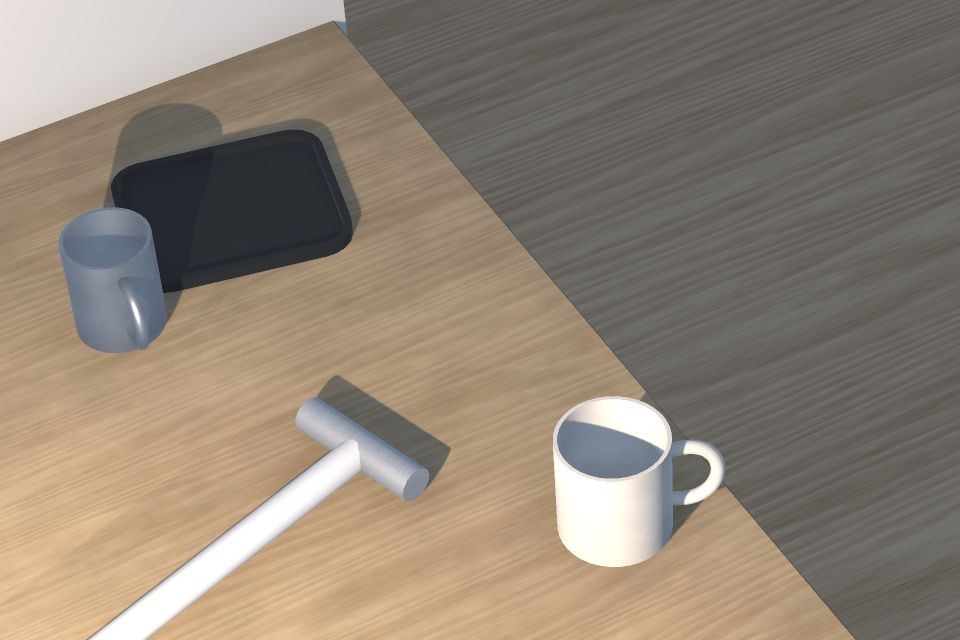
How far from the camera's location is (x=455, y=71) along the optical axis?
3685 mm

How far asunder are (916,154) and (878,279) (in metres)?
0.238

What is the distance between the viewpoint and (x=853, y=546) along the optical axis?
9.984 feet

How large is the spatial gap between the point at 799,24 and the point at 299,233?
64.81 inches

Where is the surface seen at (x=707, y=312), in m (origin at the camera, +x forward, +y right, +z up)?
(3.324, 0.270, 0.009)

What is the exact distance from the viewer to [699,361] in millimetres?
3265

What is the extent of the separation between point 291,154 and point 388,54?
4.790 feet

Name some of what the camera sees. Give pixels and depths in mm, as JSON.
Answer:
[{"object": "tray", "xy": [237, 207], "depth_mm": 2233}, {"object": "hammer", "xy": [275, 516], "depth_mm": 1959}]

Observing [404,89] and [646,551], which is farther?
[404,89]

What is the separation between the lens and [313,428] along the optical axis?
6.644 feet

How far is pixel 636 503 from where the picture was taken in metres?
1.897

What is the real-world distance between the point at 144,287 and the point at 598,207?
4.724ft

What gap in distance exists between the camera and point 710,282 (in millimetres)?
3362

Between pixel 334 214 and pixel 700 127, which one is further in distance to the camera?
pixel 700 127

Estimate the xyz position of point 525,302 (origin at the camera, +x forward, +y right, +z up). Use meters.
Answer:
(2.137, 0.035, 0.013)

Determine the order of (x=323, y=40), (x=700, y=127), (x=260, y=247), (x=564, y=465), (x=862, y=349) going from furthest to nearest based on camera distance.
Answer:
(x=700, y=127) → (x=862, y=349) → (x=323, y=40) → (x=260, y=247) → (x=564, y=465)

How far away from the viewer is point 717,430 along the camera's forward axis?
10.439 feet

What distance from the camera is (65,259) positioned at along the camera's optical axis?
2.075 meters
